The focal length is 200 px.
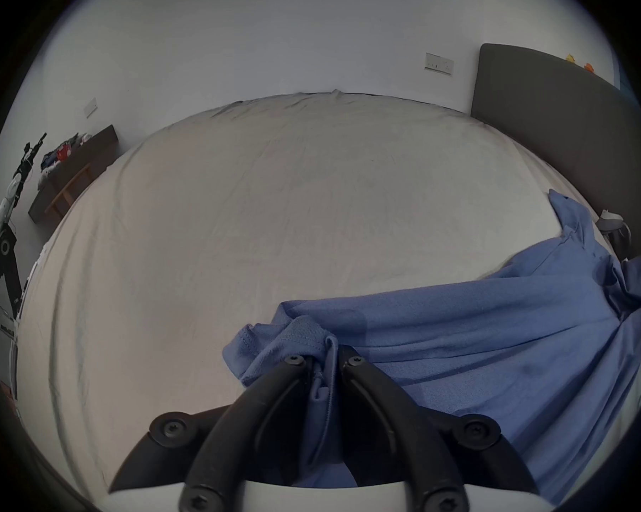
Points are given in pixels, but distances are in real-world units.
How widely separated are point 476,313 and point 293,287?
122mm

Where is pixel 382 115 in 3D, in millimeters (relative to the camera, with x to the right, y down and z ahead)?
(164, -381, 443)

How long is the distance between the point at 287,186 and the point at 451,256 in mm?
175

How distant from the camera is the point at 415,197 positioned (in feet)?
0.627

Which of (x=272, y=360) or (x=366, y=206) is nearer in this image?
(x=272, y=360)

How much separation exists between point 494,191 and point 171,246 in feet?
1.318

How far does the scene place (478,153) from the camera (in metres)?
0.300

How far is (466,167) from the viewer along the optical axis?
0.806ft

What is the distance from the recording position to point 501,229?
15.9cm

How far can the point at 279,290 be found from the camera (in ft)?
0.429

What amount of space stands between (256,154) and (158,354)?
11.36 inches

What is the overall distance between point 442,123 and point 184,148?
2.321 feet

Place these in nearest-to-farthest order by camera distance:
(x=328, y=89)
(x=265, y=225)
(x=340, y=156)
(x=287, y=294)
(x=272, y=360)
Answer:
(x=272, y=360) → (x=287, y=294) → (x=265, y=225) → (x=340, y=156) → (x=328, y=89)

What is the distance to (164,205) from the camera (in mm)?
212

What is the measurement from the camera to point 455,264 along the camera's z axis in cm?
13.6

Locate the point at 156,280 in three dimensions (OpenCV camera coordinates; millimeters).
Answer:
(-143, 20, 137)

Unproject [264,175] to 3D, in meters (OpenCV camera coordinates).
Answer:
(-0.069, -0.099, 0.231)

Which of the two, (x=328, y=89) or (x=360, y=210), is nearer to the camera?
(x=360, y=210)

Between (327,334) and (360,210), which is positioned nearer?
(327,334)

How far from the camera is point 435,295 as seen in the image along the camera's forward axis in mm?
106

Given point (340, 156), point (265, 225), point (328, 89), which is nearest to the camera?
point (265, 225)

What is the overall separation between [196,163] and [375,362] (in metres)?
0.383

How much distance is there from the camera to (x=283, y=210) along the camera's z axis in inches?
7.25
